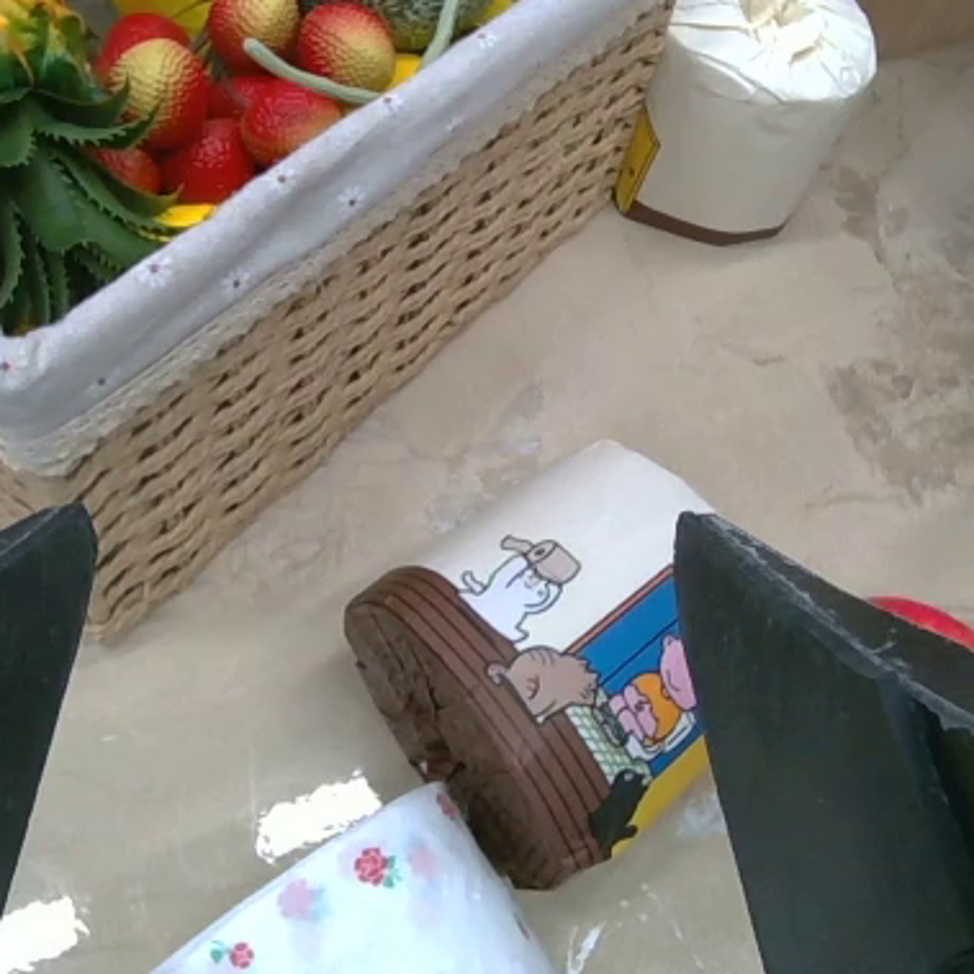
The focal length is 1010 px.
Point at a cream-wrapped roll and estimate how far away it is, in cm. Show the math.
Pixel: (764, 75)
Endpoints: (660, 71), (841, 129)
Size in the image = √((841 − 660)² + (129 − 71)²) = 190 px
True size ≈ 9.1 cm
Distance from the camera = focal length × true size ÷ size in the image = 1010 × 9.1 ÷ 190 = 48.4 cm
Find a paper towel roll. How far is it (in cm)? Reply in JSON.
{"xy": [399, 903], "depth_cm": 25.7}
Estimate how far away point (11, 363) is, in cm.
24.0
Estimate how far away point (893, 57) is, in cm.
66.3
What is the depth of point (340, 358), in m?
0.395
